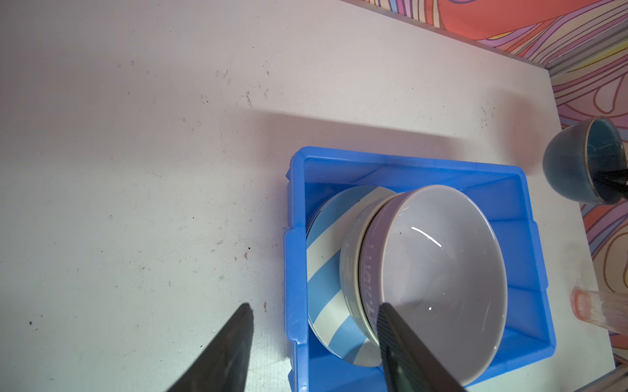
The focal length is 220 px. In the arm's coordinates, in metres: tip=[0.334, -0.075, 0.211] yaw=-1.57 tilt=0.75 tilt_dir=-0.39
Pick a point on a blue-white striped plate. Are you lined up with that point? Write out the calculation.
Blue-white striped plate: pixel (339, 334)
Spot straight below the gripper: (260, 270)
Gap right in the image ~ 0.082 m
Gap up in the image ~ -0.062 m
Image right, in the arm's axes = (cos(yaw), sin(yaw)) = (cos(-1.57), sin(-1.57)) = (0.001, -1.000)
Image up, in the arm's axes = (-sin(yaw), cos(yaw)) = (1.000, 0.001)
Move = gap right * image right + gap up * image up = 0.082 * (0.001, -1.000) + (-0.062) * (1.000, 0.001) = (-0.062, -0.082) m
Goal = tip + move = (0.334, -0.075) + (-0.062, -0.082) = (0.272, -0.157) m
Length of the move = sqrt((-0.062)**2 + (-0.082)**2) = 0.103 m
Lined up (within 0.02 m)? 0.103 >= 0.02, so no
